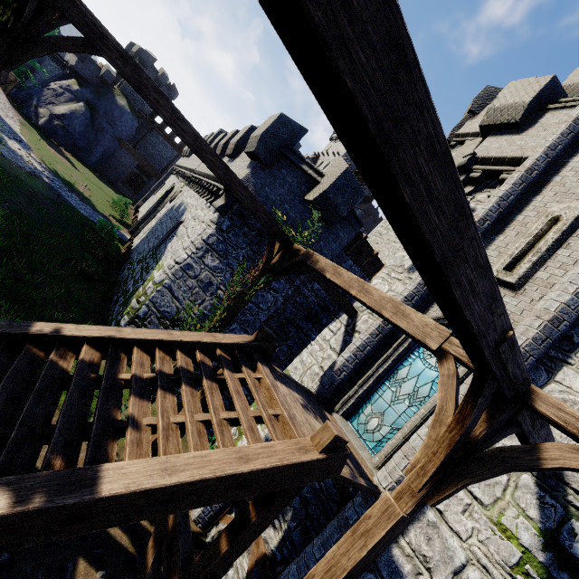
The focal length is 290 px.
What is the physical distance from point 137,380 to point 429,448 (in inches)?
168

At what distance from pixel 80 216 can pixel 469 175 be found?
2472 centimetres

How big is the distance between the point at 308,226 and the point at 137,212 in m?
31.2

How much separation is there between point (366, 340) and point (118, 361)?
6.05 metres

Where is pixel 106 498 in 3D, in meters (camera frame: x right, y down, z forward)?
(-1.82, 2.08, 2.88)

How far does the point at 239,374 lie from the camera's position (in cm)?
572

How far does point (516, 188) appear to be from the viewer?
816 cm

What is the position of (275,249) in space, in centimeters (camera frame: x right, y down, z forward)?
(-40, -115, 830)

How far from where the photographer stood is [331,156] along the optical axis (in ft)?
185

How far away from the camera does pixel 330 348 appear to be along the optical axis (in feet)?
31.3

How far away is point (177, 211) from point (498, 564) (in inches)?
797

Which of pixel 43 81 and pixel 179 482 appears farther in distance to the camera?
pixel 43 81

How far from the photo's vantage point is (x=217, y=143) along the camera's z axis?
1942 centimetres

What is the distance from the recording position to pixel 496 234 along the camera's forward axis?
8180 millimetres

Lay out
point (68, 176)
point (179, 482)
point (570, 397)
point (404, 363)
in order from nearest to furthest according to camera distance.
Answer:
point (179, 482) < point (570, 397) < point (404, 363) < point (68, 176)

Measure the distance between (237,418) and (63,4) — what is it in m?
7.05

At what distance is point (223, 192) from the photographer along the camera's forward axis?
12672 mm

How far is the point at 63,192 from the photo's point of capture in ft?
76.0

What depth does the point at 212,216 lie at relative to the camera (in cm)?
1270

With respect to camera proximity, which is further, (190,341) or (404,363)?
(404,363)

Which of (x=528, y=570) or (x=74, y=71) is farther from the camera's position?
(x=74, y=71)

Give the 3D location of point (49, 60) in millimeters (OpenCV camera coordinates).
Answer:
(-35599, -33990, 42906)

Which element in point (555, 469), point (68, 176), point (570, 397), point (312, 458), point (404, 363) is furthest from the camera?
point (68, 176)
